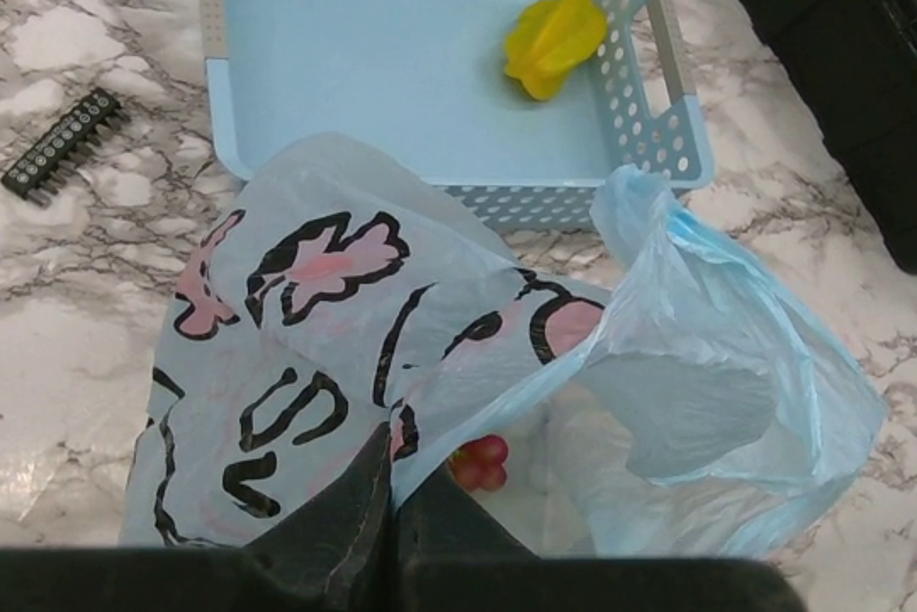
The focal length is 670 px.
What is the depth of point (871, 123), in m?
0.537
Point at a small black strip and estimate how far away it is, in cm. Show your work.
Pixel: (60, 147)
Edge pixels: (19, 194), (114, 99)
Apparent span = √((114 − 19)² + (194 − 99)²) = 134 px
Physical span ≈ 7.5 cm
Distance = focal length × physical span / apparent span = 670 × 7.5 / 134 = 37.5 cm
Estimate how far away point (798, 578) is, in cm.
46.7
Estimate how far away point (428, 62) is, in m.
0.459
